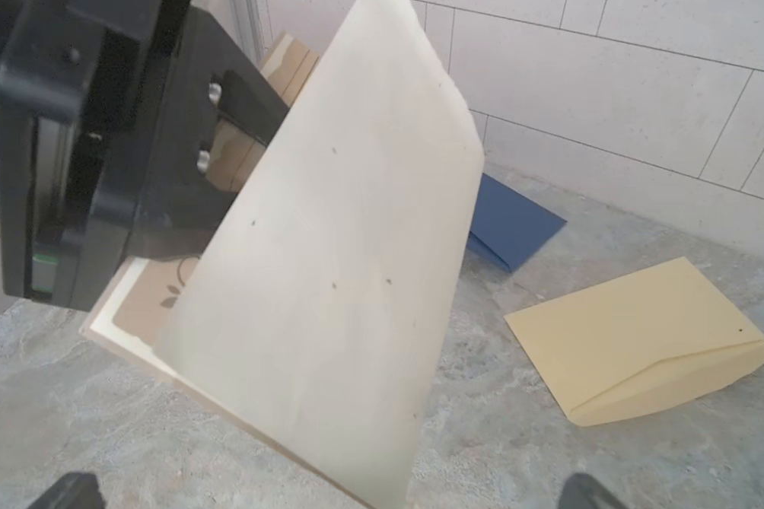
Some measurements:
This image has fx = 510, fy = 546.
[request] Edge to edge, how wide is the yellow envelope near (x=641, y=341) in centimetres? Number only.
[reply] 13
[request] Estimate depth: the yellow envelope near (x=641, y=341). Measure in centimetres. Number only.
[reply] 51
